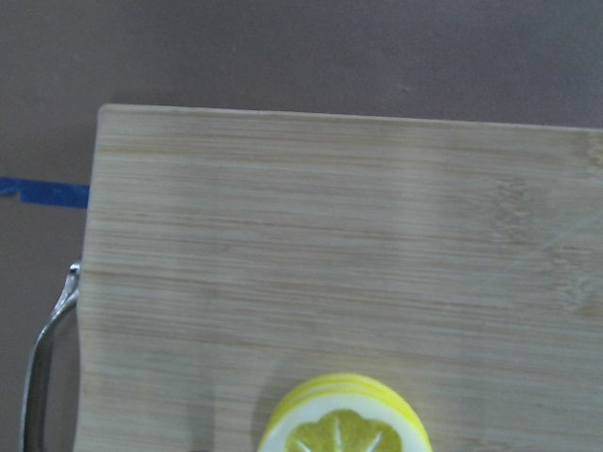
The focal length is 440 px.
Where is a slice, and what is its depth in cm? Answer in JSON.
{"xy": [335, 411], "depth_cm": 14.7}
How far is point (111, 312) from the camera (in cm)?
17.2
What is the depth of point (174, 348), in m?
0.169
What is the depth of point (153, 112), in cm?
17.6
